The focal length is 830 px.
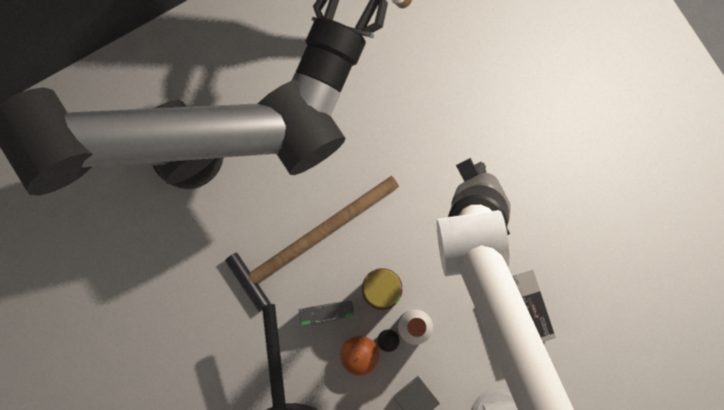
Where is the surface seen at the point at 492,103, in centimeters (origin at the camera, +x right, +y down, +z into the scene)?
(23.8, -18.5, 151.7)

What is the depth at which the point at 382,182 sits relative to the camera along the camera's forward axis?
1.48 meters

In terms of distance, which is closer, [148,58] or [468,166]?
[468,166]

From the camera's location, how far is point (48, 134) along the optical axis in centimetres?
105.8

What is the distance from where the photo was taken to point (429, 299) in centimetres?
147.0

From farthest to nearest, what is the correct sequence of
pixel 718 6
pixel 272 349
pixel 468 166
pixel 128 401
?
pixel 718 6, pixel 128 401, pixel 272 349, pixel 468 166

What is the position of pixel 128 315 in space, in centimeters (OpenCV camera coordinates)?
(-41.6, 19.7, 147.8)

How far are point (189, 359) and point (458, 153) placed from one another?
60.5cm

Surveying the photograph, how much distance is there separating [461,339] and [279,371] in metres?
0.33

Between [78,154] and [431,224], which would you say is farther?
[431,224]

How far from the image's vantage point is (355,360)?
1397mm

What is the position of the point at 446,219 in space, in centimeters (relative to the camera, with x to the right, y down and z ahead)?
(8.9, 1.5, 87.8)

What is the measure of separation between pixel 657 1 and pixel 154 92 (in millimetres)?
948

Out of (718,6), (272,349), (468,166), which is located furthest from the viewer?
(718,6)

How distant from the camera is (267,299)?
1459 mm

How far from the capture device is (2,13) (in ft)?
4.19

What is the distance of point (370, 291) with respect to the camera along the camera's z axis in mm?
1343

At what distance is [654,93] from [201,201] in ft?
2.78

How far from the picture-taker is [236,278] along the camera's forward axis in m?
1.46

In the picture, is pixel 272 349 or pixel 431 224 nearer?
pixel 272 349

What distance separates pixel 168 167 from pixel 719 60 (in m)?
1.73

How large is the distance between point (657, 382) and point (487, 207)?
692 millimetres

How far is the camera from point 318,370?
1.46 meters
